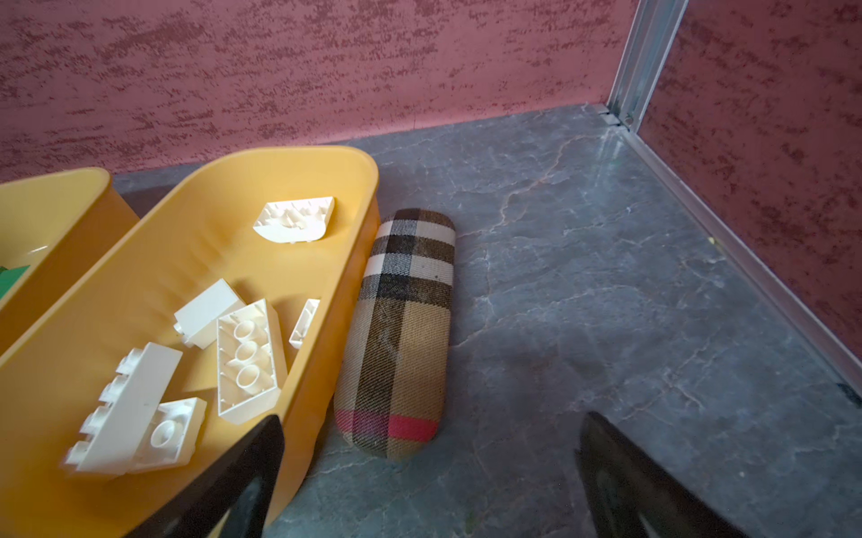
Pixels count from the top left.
Prompt: Estimate the left/right move needed to align the gripper with the plaid fabric case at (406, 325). Use cm.
Response: Left: 1.2 cm.

Prompt: How far ahead, along the approach direction, is the plaid fabric case from the gripper fingers (cm)?
Response: Around 7.7 cm.

